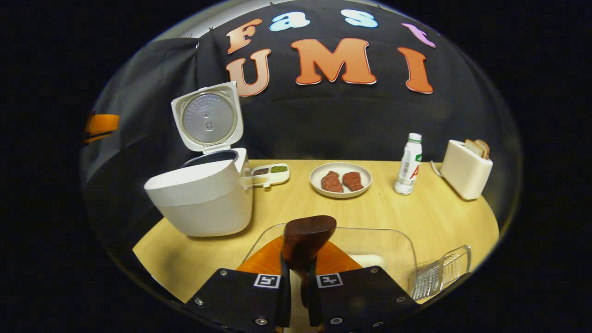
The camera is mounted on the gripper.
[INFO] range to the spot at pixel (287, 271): 3.1 inches
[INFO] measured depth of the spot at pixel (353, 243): 9.9 inches
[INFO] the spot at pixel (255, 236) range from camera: 11.8 inches
